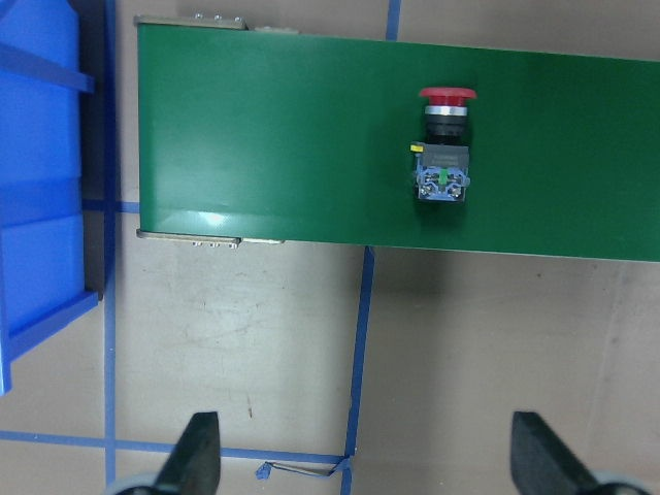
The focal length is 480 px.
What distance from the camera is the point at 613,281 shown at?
0.451 m

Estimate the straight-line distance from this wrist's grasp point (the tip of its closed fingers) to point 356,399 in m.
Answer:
0.323

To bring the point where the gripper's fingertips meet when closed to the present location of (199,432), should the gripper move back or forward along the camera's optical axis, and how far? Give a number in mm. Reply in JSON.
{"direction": "back", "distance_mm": 30}

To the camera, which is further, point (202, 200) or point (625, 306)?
point (625, 306)

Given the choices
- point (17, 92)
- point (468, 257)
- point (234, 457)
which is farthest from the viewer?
point (234, 457)

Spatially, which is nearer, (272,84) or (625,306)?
(272,84)

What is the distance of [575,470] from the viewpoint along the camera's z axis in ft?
0.366

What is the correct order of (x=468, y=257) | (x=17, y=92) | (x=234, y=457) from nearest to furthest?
(x=17, y=92) < (x=468, y=257) < (x=234, y=457)

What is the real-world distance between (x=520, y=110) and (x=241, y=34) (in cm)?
21.1

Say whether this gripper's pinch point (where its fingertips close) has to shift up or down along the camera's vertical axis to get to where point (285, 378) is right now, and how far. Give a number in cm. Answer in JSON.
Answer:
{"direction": "down", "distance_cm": 6.9}

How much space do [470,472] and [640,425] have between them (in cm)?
17.7

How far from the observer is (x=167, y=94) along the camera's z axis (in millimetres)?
350

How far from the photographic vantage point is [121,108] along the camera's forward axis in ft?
1.368

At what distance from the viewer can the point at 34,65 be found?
0.326 m

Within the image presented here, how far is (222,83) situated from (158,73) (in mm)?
46

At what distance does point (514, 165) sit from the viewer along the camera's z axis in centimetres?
36.3

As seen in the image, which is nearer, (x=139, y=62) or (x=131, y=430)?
(x=139, y=62)

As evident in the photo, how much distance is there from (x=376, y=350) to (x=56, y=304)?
28.3 centimetres

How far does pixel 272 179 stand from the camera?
14.28 inches

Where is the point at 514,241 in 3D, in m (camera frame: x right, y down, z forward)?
(0.141, -0.006, 0.372)

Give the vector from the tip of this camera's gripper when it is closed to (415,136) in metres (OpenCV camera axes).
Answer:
(0.049, -0.142, 0.198)

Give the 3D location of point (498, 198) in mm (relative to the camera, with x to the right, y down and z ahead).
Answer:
(127, -39, 367)

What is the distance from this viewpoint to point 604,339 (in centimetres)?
46.2

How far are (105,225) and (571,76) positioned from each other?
0.406m

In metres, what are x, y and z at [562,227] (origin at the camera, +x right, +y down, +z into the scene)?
(0.178, -0.017, 0.371)

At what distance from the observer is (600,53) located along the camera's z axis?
41.3 centimetres

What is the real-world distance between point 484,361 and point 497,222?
162mm
